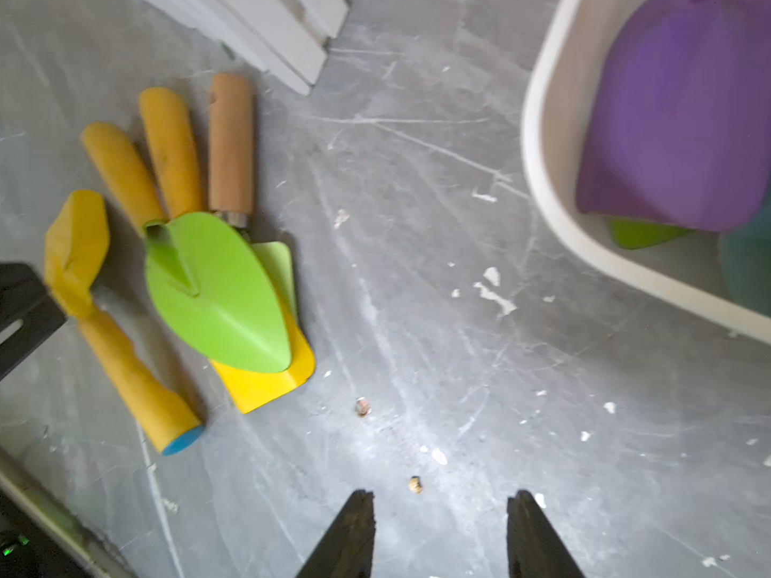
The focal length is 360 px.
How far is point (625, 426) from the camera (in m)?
0.170
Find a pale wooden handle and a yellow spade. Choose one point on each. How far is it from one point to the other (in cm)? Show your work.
Pale wooden handle: at (233, 148), depth ~ 21.3 cm
Yellow spade: at (76, 235), depth ~ 24.8 cm
Difference across the image ~ 13.4 cm
Depth difference = 24.8 - 21.3 = 3.5 cm
Distance = sqrt(difference across the image**2 + depth difference**2) = sqrt(13.4**2 + 3.5**2) = 13.8 cm
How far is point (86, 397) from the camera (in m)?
0.277
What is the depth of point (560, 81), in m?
0.126
